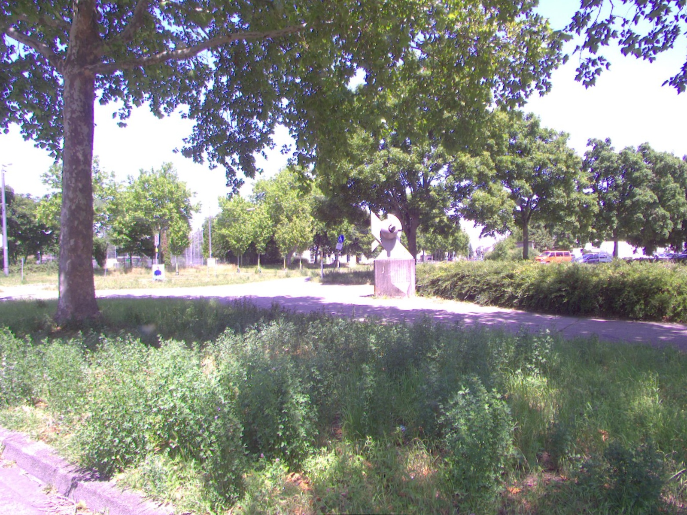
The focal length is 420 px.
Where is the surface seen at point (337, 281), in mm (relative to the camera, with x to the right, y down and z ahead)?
(-341, 1389, 25288)

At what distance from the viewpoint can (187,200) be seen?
185ft

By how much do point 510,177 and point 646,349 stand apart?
2499 centimetres

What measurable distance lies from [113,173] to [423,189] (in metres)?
42.1

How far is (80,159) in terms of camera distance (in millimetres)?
8510

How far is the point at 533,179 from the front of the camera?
87.4ft

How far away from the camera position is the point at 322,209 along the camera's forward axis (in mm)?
25859

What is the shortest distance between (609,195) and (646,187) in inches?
233

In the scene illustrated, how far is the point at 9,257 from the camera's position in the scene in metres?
46.2

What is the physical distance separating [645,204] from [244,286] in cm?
2640

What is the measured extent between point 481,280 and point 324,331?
7310 millimetres

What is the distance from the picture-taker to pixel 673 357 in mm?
5282

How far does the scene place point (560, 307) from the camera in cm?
1055

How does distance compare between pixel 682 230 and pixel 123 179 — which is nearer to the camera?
pixel 682 230

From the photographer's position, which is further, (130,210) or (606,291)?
(130,210)

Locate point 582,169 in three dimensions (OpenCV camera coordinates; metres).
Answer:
(18.41, -6.50, 31.86)

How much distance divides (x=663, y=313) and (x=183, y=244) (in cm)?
4423

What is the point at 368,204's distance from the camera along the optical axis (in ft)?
82.4

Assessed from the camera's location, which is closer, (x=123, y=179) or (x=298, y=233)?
(x=298, y=233)

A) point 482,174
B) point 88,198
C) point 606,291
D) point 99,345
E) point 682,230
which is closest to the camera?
point 99,345

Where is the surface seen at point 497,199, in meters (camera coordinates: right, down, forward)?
(7.92, -2.84, 21.46)

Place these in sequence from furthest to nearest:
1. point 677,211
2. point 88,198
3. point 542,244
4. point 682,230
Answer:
point 542,244 → point 682,230 → point 677,211 → point 88,198

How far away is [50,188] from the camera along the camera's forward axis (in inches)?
1871
